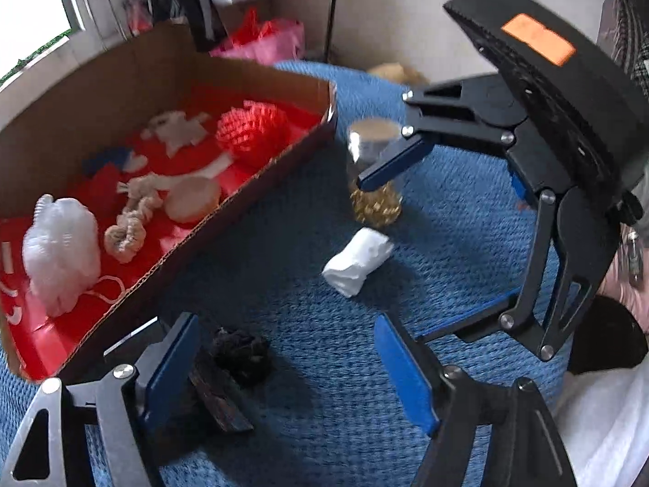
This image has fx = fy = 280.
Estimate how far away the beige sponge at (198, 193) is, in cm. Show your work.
Actual span ≈ 5.5 cm
Opposite edges: (168, 216), (216, 180)
Span in pixels = √((216 - 168)² + (216 - 180)²) = 60 px
Distance from the camera = focal length · actual span / span in pixels = 280 · 5.5 / 60 = 25.7 cm
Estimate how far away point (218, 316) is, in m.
0.191
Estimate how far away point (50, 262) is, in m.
0.163
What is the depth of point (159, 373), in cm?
7.2
